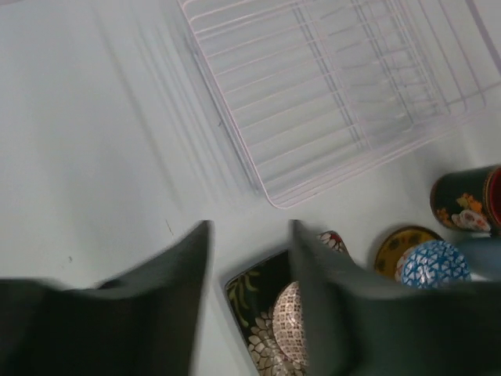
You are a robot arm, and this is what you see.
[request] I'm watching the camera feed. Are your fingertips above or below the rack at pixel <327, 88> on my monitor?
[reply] below
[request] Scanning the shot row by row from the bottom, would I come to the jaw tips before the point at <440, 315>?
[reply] no
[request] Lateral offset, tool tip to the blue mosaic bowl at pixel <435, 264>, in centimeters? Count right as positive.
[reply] 26.4
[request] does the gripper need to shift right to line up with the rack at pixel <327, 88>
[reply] yes
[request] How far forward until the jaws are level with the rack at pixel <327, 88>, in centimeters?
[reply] 36.5
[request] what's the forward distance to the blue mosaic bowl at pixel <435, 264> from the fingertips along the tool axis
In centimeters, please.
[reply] 10.9
